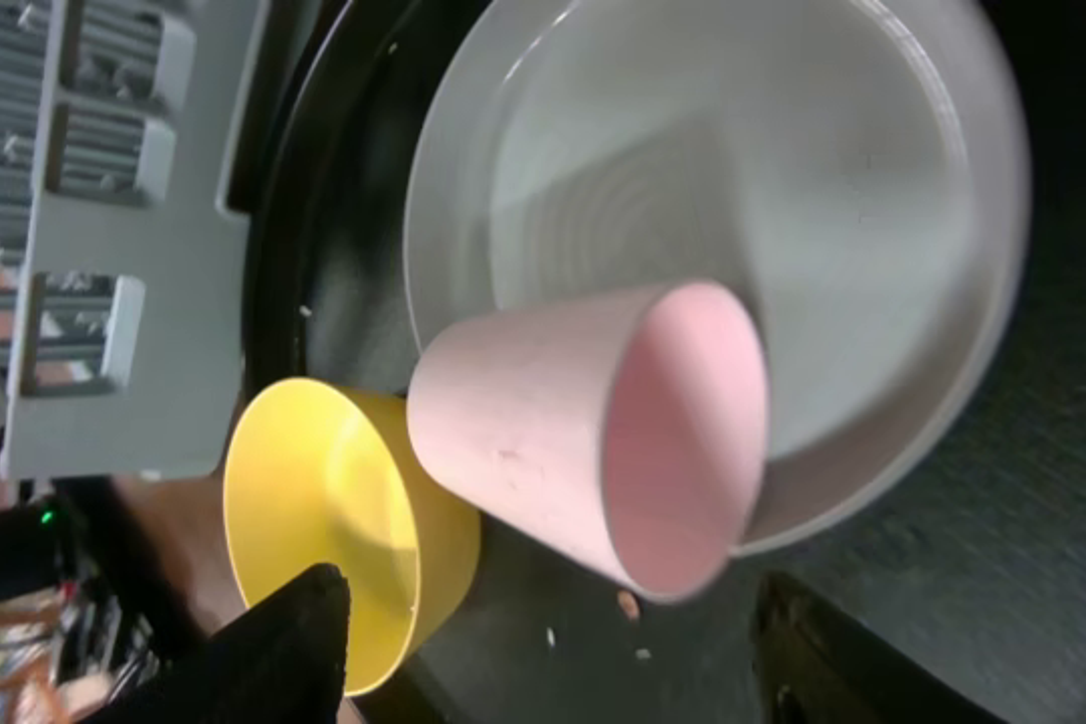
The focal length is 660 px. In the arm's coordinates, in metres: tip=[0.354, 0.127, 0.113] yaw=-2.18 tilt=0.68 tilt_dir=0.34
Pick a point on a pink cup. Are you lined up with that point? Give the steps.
Pink cup: pixel (592, 443)
Where the gripper would land if it went straight down: (760, 468)
Gap right in the picture: about -0.014 m
Gap up in the picture: about 0.016 m
Picture right, in the arm's axes = (cos(yaw), sin(yaw)) = (cos(-2.18), sin(-2.18)) = (-0.572, -0.820)
Picture up, in the arm's axes = (-sin(yaw), cos(yaw)) = (0.820, -0.572)
Move = gap right * picture right + gap up * picture up = -0.014 * (-0.572, -0.820) + 0.016 * (0.820, -0.572) = (0.021, 0.002) m
Goal = tip + move = (0.354, 0.127) + (0.021, 0.002) = (0.375, 0.129) m
Length of the move = sqrt(0.021^2 + 0.002^2) = 0.021 m
Lined up (within 0.02 m)? 0.021 >= 0.02, so no
